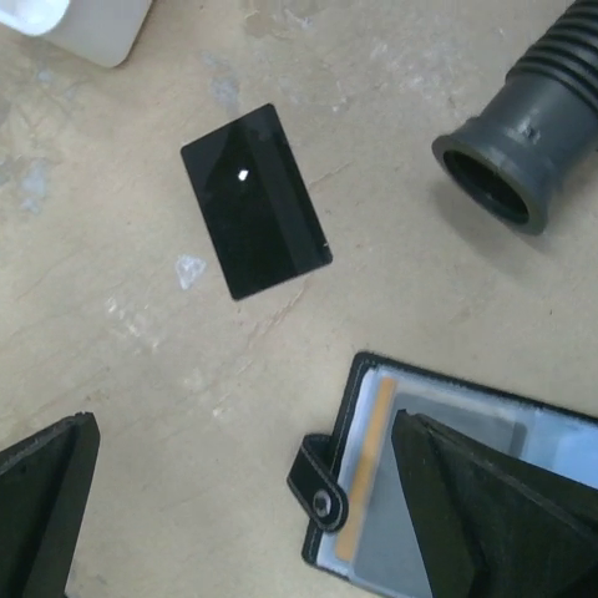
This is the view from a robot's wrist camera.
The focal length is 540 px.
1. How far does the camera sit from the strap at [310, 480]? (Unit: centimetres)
22.9
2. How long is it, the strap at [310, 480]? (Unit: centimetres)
4.0
